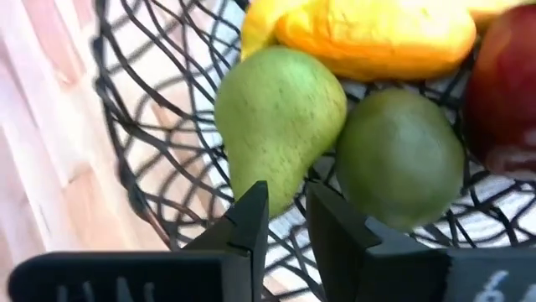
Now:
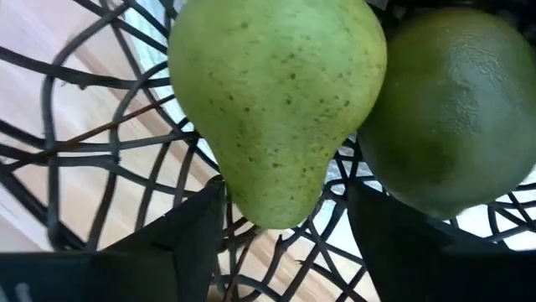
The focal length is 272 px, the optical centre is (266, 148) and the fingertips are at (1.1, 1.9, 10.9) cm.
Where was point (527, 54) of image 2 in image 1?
[439, 114]
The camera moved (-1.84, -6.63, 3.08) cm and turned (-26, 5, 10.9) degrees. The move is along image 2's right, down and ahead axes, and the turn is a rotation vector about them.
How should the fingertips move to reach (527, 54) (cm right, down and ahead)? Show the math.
Match in image 1: (439, 114)
Lens distortion: small
Without the rotation = (439, 114) rotated by (26, -5, -10.9) degrees = (415, -61)
Parallax in y = -61 − 54 = -115 px
Pixels from centre = -61 − 148 = -209 px
Depth = (focal length × move down − pixels from centre × move ahead) / parallax = (272 × (-6.63) − (-209) × 3.08) / (-115) = (-1803.36 − (-643.72)) / (-115) = -1159.64 / (-115) = 10.1 cm
Right of the camera = (x − centre x) × depth / focal length = (527 − 266) × 10.1 / 272 = 9.7 cm
Down from the camera = (y − centre y) × depth / focal length = (54 − 148) × 10.1 / 272 = -3.5 cm
Offset = (right, down, depth) − fingertips = (9.7, -3.5, 10.1) − (1.1, 1.9, 10.9) = (8.6, -5.4, -0.8) cm
If I closed now, would that point be between the fingertips? no
